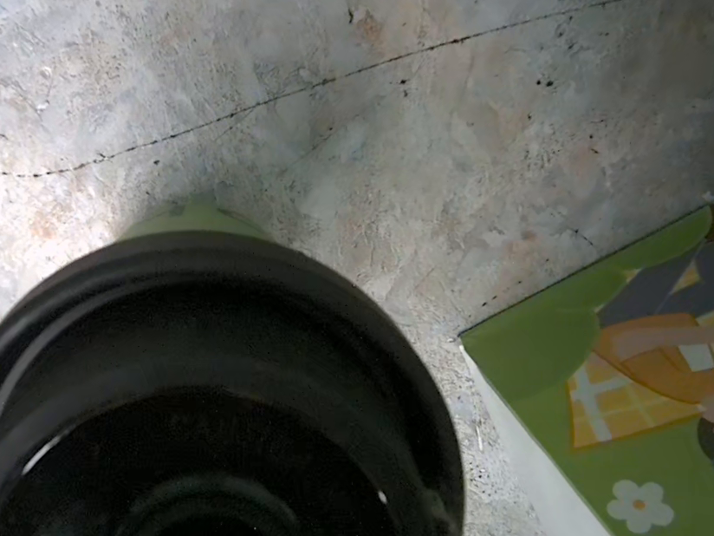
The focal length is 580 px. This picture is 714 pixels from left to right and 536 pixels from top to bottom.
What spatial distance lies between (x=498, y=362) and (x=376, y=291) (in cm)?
4.5

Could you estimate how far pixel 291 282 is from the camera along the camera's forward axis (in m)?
0.09

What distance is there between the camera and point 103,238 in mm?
188

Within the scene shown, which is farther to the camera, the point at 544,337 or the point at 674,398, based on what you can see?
the point at 544,337

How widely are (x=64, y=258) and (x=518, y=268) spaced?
0.537ft

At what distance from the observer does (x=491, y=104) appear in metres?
0.21

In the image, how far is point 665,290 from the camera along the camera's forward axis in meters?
0.22

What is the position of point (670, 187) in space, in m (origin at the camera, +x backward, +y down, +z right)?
(-0.242, -0.028, 0.104)

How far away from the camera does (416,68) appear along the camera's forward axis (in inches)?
7.81

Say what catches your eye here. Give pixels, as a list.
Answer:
- black lid (192, 457)

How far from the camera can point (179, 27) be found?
0.17 metres

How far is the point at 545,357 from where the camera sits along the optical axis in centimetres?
21.9

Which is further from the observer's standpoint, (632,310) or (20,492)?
(632,310)

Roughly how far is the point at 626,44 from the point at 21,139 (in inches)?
7.77

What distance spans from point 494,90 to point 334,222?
6.5cm

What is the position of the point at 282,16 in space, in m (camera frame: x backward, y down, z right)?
(-0.179, -0.073, -0.023)

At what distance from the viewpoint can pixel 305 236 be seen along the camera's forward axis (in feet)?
0.69

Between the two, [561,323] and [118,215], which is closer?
[118,215]
